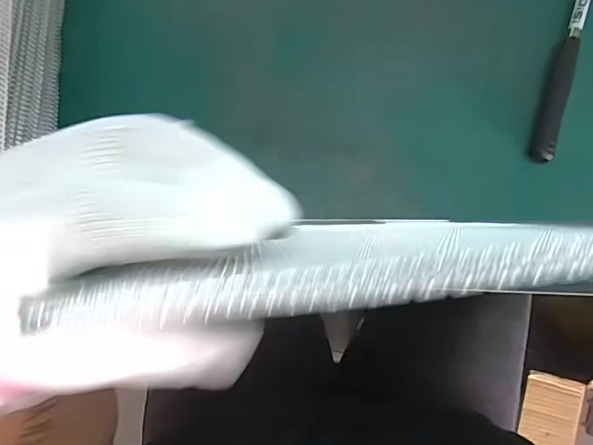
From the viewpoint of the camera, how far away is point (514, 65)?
497 mm

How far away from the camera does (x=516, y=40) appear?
504mm

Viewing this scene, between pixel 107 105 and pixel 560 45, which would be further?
pixel 560 45

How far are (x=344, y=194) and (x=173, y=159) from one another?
322mm

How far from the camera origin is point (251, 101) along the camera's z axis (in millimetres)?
471

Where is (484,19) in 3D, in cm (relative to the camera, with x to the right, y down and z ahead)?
(20.4, -21.7, 50.8)

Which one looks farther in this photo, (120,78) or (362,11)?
(362,11)

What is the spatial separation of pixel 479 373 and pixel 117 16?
1.876 ft

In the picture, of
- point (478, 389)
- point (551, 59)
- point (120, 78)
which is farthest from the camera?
point (478, 389)

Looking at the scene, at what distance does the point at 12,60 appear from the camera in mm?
374

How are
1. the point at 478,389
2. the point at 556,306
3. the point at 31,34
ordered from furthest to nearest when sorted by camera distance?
the point at 556,306 > the point at 478,389 > the point at 31,34

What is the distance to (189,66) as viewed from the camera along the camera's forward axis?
18.51 inches

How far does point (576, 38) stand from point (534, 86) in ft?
0.20

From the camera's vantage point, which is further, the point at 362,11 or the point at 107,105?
the point at 362,11

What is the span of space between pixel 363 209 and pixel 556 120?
226 mm

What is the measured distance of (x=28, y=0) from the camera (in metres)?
0.39

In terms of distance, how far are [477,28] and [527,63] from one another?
0.07 metres

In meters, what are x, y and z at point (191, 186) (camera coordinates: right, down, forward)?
(-0.030, -0.010, 0.138)

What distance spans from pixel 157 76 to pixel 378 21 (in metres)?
0.24

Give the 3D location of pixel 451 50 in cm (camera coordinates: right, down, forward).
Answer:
(16.8, -18.3, 50.6)

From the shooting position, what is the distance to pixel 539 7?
512mm

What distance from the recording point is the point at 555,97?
0.48 metres

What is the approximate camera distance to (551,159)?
470 mm
